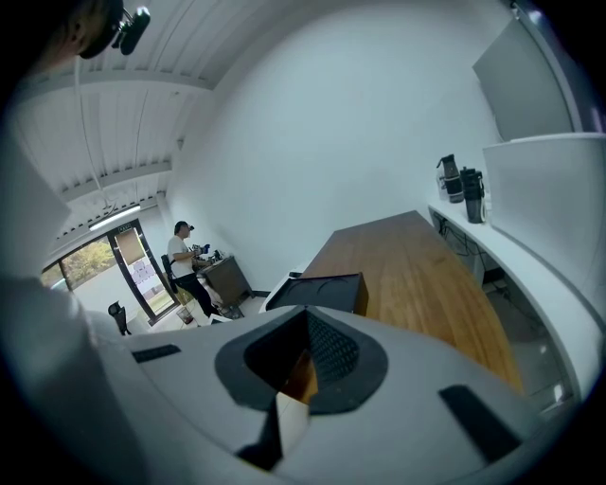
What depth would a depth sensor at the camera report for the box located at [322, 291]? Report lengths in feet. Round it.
Around 1 foot
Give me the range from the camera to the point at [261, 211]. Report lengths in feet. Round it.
Around 4 feet
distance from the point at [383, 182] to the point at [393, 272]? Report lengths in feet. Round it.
Around 2 feet
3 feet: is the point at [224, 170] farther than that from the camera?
Yes
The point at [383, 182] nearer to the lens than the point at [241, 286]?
Yes
